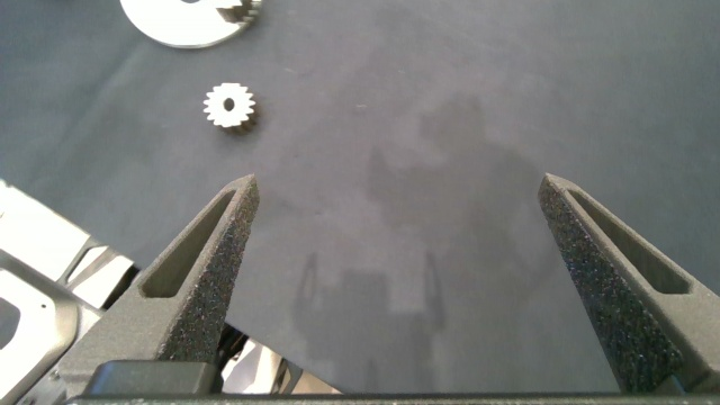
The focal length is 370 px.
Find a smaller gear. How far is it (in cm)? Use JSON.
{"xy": [231, 102], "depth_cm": 33.1}
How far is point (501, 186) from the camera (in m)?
0.341
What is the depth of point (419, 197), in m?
0.339
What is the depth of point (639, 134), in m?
0.349
